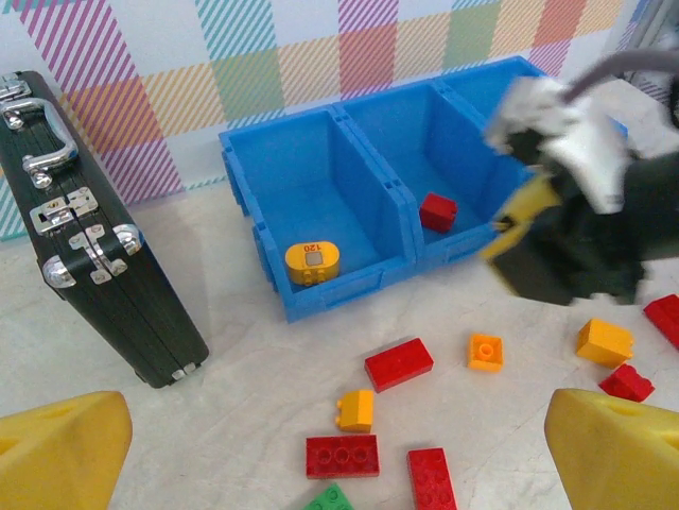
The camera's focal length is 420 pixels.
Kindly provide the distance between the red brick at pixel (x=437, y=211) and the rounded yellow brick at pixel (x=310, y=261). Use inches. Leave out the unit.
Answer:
6.9
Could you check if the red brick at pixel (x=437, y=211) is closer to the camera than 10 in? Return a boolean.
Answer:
false
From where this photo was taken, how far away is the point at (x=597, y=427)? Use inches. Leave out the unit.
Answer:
3.0
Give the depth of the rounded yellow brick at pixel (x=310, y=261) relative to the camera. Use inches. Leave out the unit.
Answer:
18.9
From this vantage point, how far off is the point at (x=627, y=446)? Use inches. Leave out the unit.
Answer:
2.7
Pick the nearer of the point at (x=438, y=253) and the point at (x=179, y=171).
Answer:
point at (x=438, y=253)
